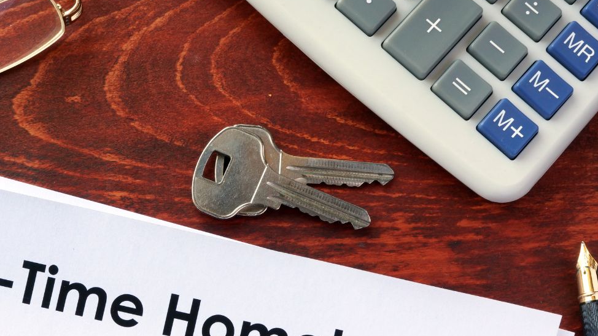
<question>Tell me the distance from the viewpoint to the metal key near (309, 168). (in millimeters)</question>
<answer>249 millimeters</answer>
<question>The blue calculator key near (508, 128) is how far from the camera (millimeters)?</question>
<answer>236 millimeters</answer>
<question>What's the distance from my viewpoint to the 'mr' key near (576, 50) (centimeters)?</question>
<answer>23.7 centimeters</answer>
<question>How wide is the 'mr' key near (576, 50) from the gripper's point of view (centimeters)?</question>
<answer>1.3 centimeters</answer>
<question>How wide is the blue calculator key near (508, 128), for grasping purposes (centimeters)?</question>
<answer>1.4 centimeters</answer>
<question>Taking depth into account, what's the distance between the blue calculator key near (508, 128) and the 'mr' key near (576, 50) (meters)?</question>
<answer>0.029 meters</answer>
